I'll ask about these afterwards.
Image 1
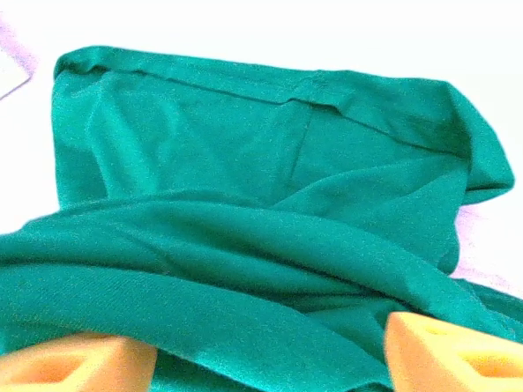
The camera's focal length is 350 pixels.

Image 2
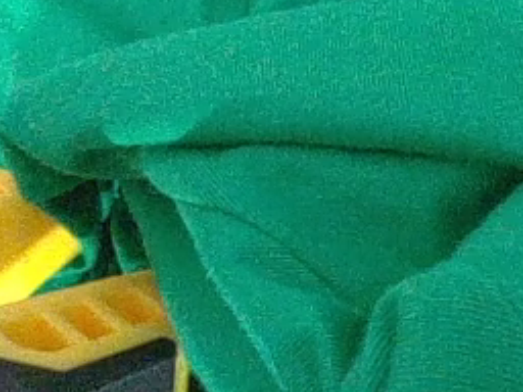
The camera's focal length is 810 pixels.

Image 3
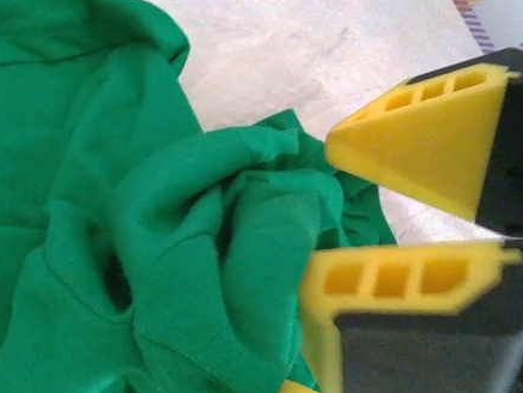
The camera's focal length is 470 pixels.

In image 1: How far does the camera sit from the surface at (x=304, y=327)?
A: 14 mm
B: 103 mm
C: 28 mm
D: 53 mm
B
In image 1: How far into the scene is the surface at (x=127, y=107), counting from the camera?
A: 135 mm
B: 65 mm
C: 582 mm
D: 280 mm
D
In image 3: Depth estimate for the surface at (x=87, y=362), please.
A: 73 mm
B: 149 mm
B
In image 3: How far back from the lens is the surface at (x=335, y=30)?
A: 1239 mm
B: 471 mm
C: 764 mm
B
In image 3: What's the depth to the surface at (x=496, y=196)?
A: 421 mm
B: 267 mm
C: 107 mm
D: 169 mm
D
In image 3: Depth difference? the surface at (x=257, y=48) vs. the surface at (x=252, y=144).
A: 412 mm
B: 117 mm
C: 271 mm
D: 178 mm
D
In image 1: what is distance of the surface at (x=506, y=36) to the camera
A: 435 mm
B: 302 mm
B
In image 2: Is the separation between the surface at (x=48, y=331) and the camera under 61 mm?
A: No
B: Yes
A
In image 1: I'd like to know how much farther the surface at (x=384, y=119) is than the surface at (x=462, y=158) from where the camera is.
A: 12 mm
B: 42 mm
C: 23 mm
B
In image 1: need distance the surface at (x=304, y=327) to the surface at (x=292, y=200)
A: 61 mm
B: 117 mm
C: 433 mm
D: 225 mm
B
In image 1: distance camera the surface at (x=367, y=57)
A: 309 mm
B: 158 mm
A
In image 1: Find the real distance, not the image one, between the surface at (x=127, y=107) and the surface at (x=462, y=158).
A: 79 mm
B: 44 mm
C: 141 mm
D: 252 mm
D
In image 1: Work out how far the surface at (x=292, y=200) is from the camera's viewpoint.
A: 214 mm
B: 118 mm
A
